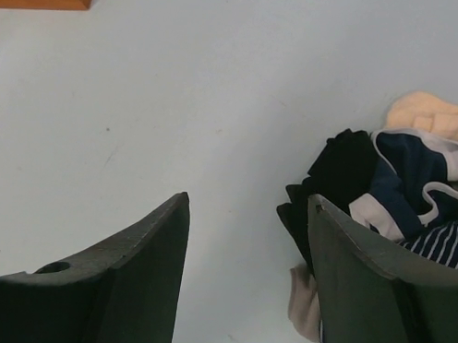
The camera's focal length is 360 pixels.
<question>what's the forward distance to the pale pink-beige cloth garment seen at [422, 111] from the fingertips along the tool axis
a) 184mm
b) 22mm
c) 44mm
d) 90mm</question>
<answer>a)</answer>
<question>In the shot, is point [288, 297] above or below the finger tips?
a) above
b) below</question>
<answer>b)</answer>
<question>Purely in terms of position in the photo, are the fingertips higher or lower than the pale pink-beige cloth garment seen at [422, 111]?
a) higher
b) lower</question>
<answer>b)</answer>
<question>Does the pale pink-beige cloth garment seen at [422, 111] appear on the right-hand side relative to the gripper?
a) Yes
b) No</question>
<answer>a)</answer>
